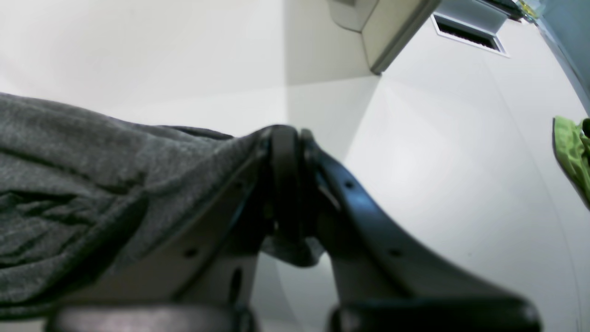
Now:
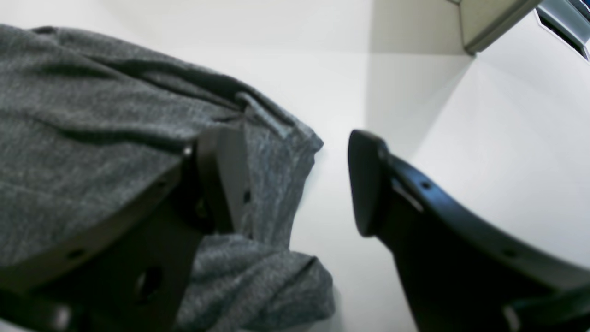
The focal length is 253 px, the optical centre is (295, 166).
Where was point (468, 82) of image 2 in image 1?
[378, 99]
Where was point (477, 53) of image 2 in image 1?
[382, 73]
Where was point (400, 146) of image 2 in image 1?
hidden
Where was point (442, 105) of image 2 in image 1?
[357, 124]
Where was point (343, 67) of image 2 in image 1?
[261, 105]
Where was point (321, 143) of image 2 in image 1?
hidden
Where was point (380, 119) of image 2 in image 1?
hidden
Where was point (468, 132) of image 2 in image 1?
[383, 144]
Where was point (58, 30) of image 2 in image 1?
out of view
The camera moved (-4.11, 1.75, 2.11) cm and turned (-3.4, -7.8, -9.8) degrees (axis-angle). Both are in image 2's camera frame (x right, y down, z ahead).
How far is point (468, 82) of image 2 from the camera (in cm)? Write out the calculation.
Same point in image 1: (378, 99)
Lens distortion: small
Corrected for the turn = (378, 99) rotated by (3.4, 7.8, 9.8) degrees = (432, 98)
Disparity in x = 432 - 468 = -36 px
Pixels from centre = 432 - 295 = 137 px
Depth = (focal length · move right - pixels from centre · move ahead) / disparity = (253 · (-4.11) - 137 · 2.11) / (-36) = (-1039.83 - 289.07) / (-36) = -1328.9 / (-36) = 36.9 cm
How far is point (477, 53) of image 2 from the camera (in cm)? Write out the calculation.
Same point in image 1: (382, 73)
Lens distortion: small
Corrected for the turn = (382, 73) rotated by (3.4, 7.8, 9.8) degrees = (443, 70)
Disparity in x = 443 - 477 = -34 px
Pixels from centre = 443 - 295 = 148 px
Depth = (focal length · move right - pixels from centre · move ahead) / disparity = (253 · (-4.11) - 148 · 2.11) / (-34) = (-1039.83 - 312.28) / (-34) = -1352.11 / (-34) = 39.8 cm
